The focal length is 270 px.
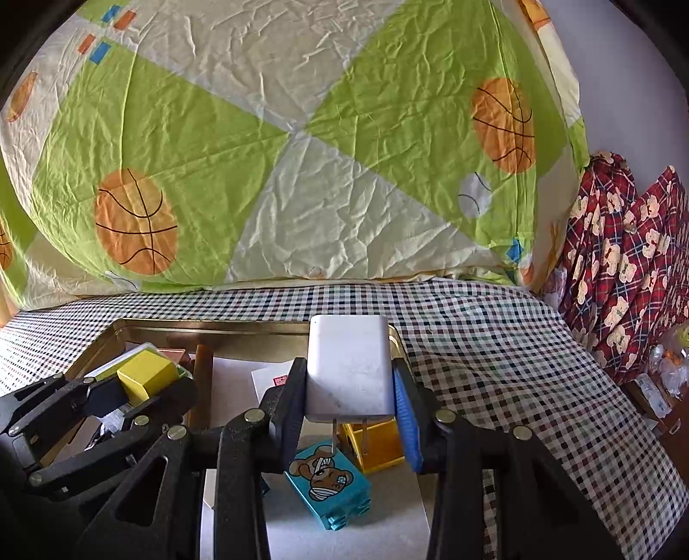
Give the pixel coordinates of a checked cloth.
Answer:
(495, 345)

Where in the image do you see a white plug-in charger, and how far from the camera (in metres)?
[349,362], 0.108 metres

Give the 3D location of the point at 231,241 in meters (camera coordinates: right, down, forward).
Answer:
(-0.147, -0.069, 0.307)

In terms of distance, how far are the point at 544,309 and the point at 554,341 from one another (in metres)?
0.060

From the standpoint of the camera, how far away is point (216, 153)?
9.98 inches

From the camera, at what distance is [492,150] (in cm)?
29.9

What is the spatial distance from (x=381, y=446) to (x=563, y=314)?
512 mm

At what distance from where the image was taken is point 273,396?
9.2cm

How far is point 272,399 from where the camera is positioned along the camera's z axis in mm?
90

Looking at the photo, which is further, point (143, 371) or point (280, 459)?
point (143, 371)

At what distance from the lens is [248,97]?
0.754ft

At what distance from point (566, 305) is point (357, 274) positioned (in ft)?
1.444

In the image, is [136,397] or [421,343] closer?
[136,397]

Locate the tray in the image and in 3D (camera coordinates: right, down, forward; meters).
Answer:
(241, 332), at (-0.090, 0.031, 0.213)

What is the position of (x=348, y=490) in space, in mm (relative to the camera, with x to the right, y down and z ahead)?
(0, 92, 101)

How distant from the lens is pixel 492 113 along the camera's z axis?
27.4cm

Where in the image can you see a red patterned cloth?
[625, 259]

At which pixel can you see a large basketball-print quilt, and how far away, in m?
(302, 151), 0.274 m

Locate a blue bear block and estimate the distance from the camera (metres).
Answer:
(327,478), 0.108 metres

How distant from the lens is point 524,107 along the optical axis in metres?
0.264

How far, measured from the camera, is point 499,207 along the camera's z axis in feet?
1.110

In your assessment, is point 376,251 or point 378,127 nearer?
point 378,127

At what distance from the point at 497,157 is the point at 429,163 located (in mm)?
115
